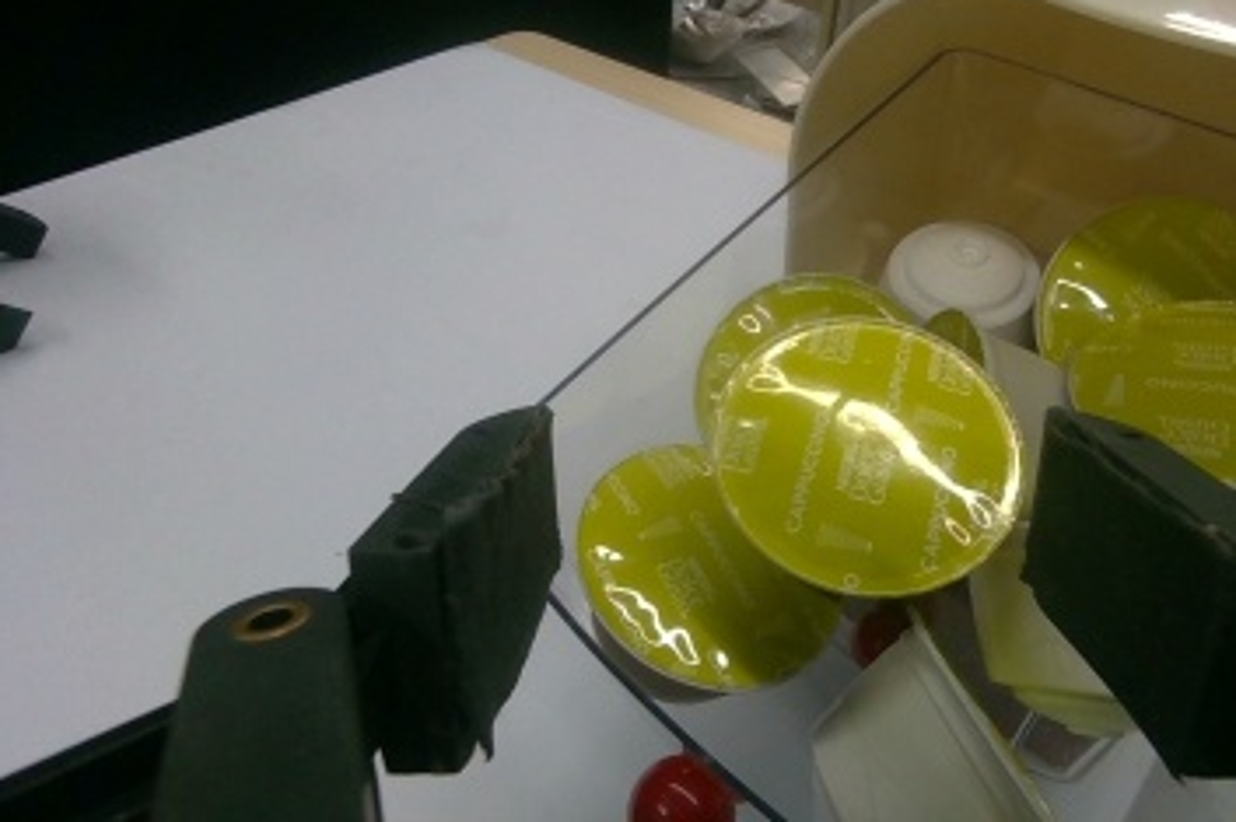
1. Give me the width of the yellow coffee capsule at [866, 435], please. In cm, please.
4.9 cm
2. Depth reading at the yellow coffee capsule at [866, 435]? In cm, please.
12.6 cm
